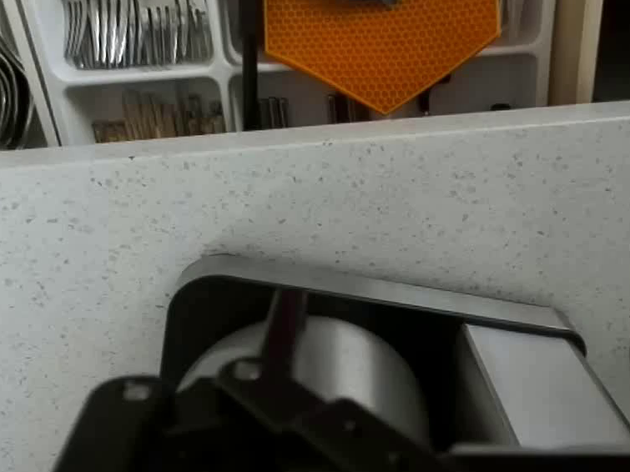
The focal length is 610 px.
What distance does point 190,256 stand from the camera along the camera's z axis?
37.8cm

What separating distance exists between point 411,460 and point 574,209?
330mm

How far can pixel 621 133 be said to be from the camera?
0.355 metres

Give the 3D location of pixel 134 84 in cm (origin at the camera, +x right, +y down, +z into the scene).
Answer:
(-13.6, -11.5, 47.8)

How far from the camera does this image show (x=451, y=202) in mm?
369

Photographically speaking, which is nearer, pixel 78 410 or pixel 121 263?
pixel 121 263

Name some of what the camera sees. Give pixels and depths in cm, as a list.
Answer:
- orange honeycomb mat (381, 42): 43.7 cm

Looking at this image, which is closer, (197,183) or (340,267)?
(197,183)

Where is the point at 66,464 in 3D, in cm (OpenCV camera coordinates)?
(-3.6, 3.4, 9.2)

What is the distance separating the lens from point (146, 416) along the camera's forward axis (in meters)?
0.102

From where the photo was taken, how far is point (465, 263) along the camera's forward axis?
0.388 m

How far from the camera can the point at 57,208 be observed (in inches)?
14.27

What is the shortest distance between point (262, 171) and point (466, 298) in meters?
0.148

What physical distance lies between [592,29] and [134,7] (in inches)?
12.43

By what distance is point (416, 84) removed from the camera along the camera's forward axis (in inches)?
17.00

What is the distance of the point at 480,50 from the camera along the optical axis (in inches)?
16.70

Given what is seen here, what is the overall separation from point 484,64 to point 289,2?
151mm

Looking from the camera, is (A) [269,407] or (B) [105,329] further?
(B) [105,329]
